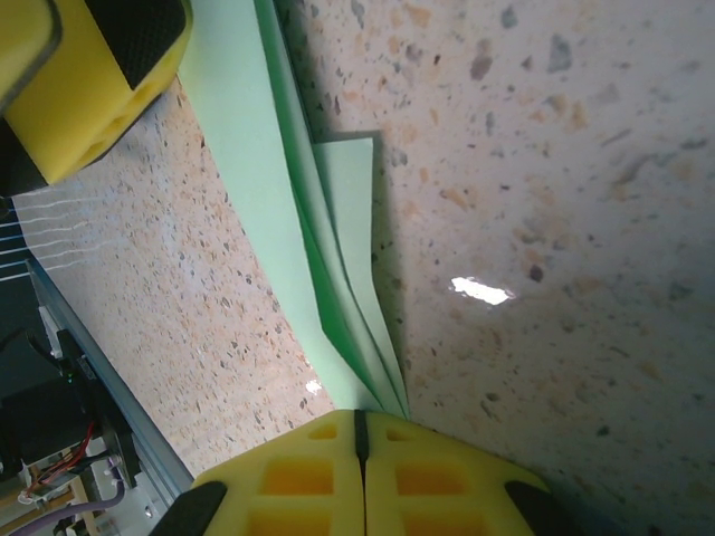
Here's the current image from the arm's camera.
(1) Need depth of the surface at (131, 156) from the camera. I need it in centimeters. Roughly is fine. Tell me briefly.
Solution: Estimated at 16 cm.
(2) Say the depth of the surface at (50, 66). I need it in centimeters. Roughly is fine. Answer in a sentence.
Solution: It's about 10 cm away.
(3) Checking: how far is the surface at (682, 146) from the surface at (131, 156) (centimeters)? Roughly is fine. Answer in a sentence.
Solution: The distance is about 17 cm.
(4) please estimate depth for the surface at (559, 487)
I need it in centimeters. Roughly is fine. Answer in a sentence.
Solution: It's roughly 6 cm from the lens.
(5) what is distance of the surface at (556, 472) to the camera
I need it in centimeters. Roughly is fine. Tell me briefly.
Solution: 6 cm from the camera.
(6) I'd like the distance from the camera to the surface at (682, 146). I need it in centimeters. Roughly is fine. Tell me briefly.
Solution: About 4 cm from the camera.
(7) Find the distance between the surface at (559, 487) and the surface at (50, 66). I need it in centimeters. Roughly is fine. Tell me briefly.
Solution: Close to 13 cm.
